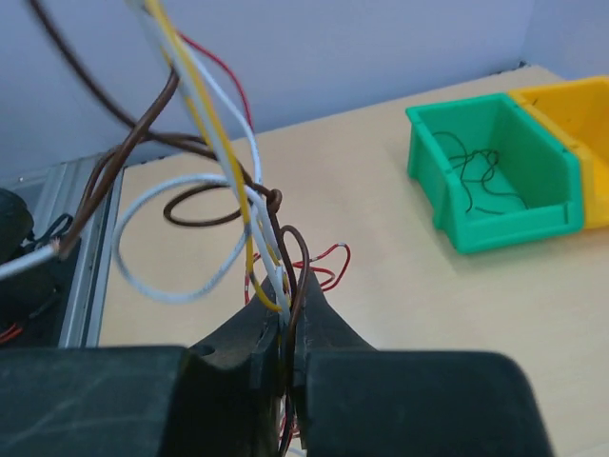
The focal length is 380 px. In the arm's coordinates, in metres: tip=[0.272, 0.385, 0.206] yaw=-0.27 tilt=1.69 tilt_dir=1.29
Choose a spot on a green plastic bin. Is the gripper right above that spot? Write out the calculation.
Green plastic bin: pixel (500, 181)
Going straight down, the gripper lands at: (326, 441)
Gap right in the image ≈ 0.218 m
Gap up in the image ≈ 0.263 m
Image right, in the arm's axes = (cos(yaw), sin(yaw)) = (cos(-0.27), sin(-0.27)) = (0.964, -0.267)
Image up, in the arm's axes = (-sin(yaw), cos(yaw)) = (0.267, 0.964)
Move = gap right · image right + gap up · image up = 0.218 · (0.964, -0.267) + 0.263 · (0.267, 0.964) = (0.280, 0.195) m
New position = tip + move = (0.272, 0.385) + (0.280, 0.195) = (0.552, 0.580) m
Length of the move = √(0.280² + 0.195²) = 0.341 m
Lined up (within 0.02 m)? 0.341 ≥ 0.02, so no
